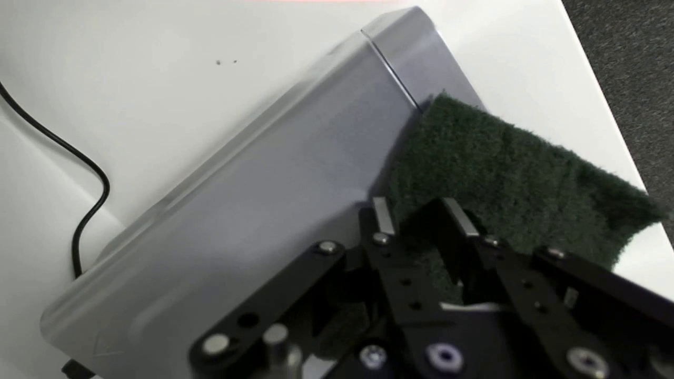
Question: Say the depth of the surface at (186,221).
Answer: Roughly 18.5 cm

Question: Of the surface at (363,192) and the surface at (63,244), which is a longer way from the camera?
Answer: The surface at (63,244)

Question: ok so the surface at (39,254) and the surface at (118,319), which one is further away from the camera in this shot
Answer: The surface at (39,254)

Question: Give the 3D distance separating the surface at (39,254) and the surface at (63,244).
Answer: Roughly 2.8 cm

